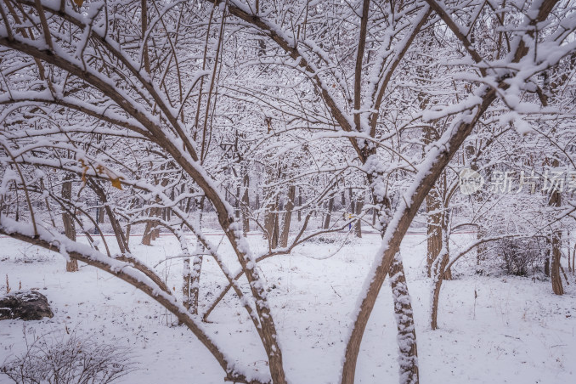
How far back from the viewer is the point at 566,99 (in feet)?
14.7

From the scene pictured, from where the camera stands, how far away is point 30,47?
4.97ft

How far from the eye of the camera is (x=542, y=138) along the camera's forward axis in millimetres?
5053

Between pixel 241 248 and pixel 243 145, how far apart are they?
504 centimetres

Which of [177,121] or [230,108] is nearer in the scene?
[177,121]

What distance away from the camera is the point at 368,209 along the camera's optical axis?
3024 millimetres

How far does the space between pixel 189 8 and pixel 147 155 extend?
327 centimetres

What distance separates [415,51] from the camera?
3.84m

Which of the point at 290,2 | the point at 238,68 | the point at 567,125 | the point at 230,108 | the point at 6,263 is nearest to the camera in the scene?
the point at 290,2

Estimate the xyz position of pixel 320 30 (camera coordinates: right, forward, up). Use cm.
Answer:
(38, 375, 187)

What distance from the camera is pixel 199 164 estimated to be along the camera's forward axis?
2087mm

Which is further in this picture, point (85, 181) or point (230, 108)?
point (230, 108)

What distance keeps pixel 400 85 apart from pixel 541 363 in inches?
198

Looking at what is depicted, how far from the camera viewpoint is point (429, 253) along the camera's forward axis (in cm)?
867

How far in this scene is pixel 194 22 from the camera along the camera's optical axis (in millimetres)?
3168

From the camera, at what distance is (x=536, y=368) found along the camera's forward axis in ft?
16.4

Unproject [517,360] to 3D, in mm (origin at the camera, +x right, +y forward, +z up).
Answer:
(3719, 5226, -2719)

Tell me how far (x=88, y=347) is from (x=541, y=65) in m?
6.40

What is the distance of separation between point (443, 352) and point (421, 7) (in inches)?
208

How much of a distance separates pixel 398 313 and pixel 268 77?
626cm

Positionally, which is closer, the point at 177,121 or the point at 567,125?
the point at 177,121

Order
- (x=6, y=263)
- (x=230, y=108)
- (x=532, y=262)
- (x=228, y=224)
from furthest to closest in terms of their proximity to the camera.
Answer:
1. (x=6, y=263)
2. (x=532, y=262)
3. (x=230, y=108)
4. (x=228, y=224)

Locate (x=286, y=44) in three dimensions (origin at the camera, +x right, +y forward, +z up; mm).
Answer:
(-6, 3162, 1428)
